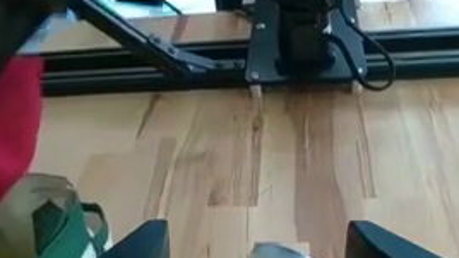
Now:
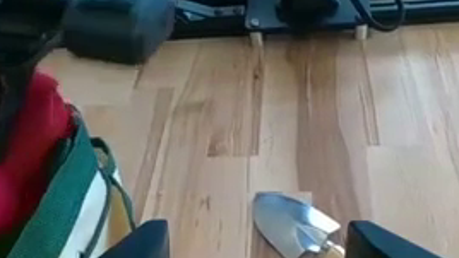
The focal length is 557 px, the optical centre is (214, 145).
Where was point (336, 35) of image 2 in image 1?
[333, 88]
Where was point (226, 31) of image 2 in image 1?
[227, 83]
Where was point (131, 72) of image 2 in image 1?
[133, 121]
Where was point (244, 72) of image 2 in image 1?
[243, 124]
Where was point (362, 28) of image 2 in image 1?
[357, 83]
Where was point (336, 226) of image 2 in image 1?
out of view
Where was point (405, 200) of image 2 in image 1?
hidden
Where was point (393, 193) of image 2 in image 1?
hidden
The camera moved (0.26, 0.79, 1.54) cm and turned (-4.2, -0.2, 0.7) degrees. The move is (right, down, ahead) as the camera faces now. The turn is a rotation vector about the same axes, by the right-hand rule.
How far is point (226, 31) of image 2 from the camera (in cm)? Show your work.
In image 1: (227, 83)
Lens distortion: small
Without the rotation = (227, 83) rotated by (4.2, 0.2, -0.7) degrees = (228, 41)
Shift in y = 41 - 31 = 10 px
Pixels from centre = 41 - 145 = -104 px
Depth = (focal length * move down - pixels from centre * move ahead) / shift = (557 * 0.79 - (-104) * 1.54) / 10 = (440.03 - (-160.16)) / 10 = 600.19 / 10 = 60.0 cm
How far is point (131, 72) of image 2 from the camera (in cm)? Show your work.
In image 1: (133, 121)
Lens distortion: small
Without the rotation = (133, 121) rotated by (4.2, 0.2, -0.7) degrees = (134, 81)
Shift in y = 81 - 72 = 9 px, too small to triangulate
Depth ~ 58.2 cm
